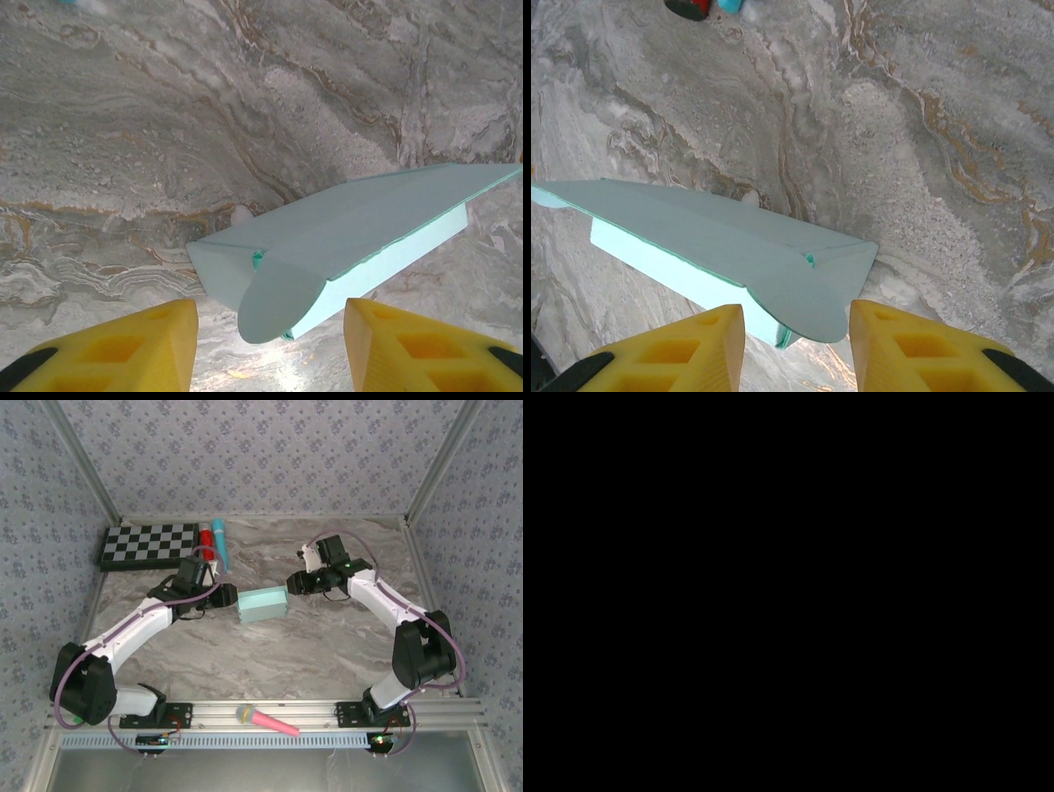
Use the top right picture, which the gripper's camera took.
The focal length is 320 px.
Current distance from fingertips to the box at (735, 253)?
4.0 cm
